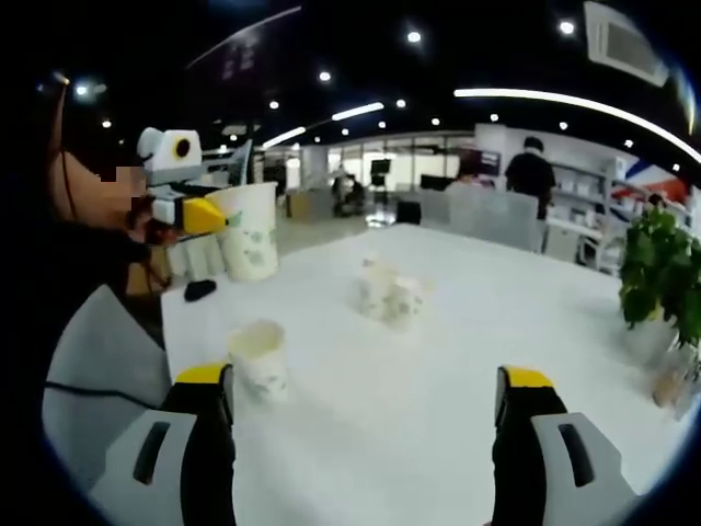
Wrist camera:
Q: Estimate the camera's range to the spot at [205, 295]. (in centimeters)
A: 49.0
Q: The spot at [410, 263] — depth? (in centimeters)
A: 70.8
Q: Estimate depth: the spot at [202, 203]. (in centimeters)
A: 15.7
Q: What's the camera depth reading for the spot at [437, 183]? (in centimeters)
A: 497.9
